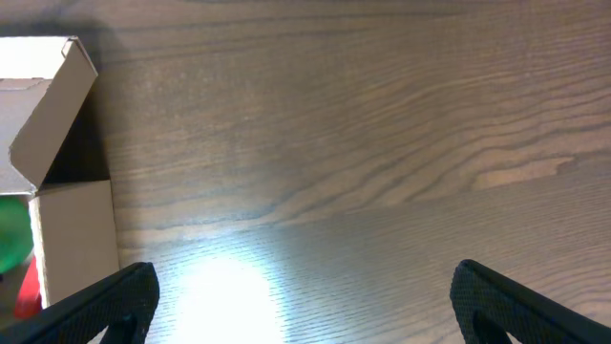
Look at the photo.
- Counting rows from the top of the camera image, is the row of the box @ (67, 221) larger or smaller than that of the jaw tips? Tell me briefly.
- The row number is smaller for the box @ (67, 221).
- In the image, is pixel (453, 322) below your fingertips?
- Yes.
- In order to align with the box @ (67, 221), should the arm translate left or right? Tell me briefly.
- That's left.
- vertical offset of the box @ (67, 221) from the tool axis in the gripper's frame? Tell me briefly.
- The gripper should go 74 millimetres down.
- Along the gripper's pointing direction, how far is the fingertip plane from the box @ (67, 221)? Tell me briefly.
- Around 142 millimetres to go.
